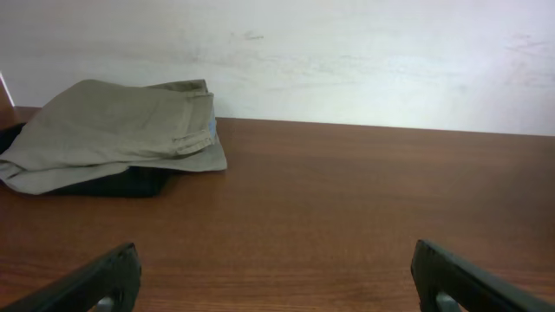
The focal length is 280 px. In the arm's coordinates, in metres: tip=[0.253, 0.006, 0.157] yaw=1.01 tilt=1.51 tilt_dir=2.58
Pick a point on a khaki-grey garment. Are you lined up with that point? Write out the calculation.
Khaki-grey garment: at (58, 174)
Going straight down, the gripper lands: below the image
Error right in the image ≈ -0.271 m
Error up in the image ≈ 0.228 m
Image right, in the arm's axes = (cos(yaw), sin(yaw)) = (cos(1.01), sin(1.01)) = (0.532, 0.847)
Image up, in the arm's axes = (-sin(yaw), cos(yaw)) = (-0.847, 0.532)
Move = error right * image right + error up * image up = -0.271 * (0.532, 0.847) + 0.228 * (-0.847, 0.532) = (-0.337, -0.108) m
New position = tip + move = (0.253, 0.006) + (-0.337, -0.108) = (-0.084, -0.102) m
Distance to move = sqrt((-0.337)^2 + (-0.108)^2) = 0.354 m
Lined up (within 0.02 m)? 0.354 >= 0.02, so no
